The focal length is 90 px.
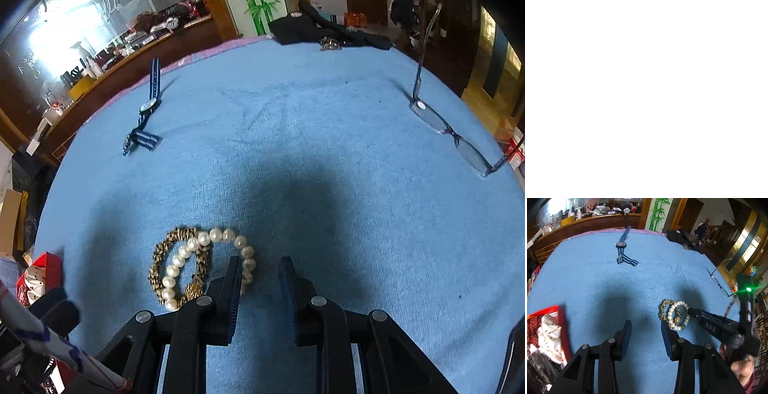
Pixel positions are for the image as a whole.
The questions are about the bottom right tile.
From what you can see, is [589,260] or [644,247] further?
[644,247]

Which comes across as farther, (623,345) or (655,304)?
(655,304)

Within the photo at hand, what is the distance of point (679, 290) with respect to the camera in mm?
244

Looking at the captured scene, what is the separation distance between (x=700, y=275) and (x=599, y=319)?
0.36 m

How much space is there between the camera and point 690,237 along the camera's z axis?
297.0cm

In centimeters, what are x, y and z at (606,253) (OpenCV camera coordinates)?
(-13.6, -15.3, 26.7)

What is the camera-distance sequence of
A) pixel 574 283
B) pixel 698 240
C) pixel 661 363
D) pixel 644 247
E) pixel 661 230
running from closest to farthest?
pixel 661 363
pixel 574 283
pixel 644 247
pixel 661 230
pixel 698 240

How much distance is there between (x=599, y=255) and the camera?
10.17 inches

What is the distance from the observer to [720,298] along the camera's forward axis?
0.904 ft

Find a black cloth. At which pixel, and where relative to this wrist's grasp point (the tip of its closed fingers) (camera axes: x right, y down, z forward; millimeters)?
[677,235], offset (176, -391, 284)

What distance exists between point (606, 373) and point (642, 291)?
7.43 inches

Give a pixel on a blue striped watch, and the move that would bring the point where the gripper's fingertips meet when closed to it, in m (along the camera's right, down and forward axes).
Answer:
(621, 245), offset (-0.094, -0.233, 0.162)

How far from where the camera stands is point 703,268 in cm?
35.3

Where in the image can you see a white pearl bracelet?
[672, 312]

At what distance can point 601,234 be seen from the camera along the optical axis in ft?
1.13

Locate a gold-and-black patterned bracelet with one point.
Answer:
(663, 310)

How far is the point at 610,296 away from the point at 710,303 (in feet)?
0.95

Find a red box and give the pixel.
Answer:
[562,318]

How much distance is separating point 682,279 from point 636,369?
27.0cm

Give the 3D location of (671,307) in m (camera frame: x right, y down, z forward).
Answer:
(0.055, 0.020, 0.198)

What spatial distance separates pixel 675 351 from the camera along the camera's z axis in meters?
0.07

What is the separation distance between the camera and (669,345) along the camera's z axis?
0.07 meters
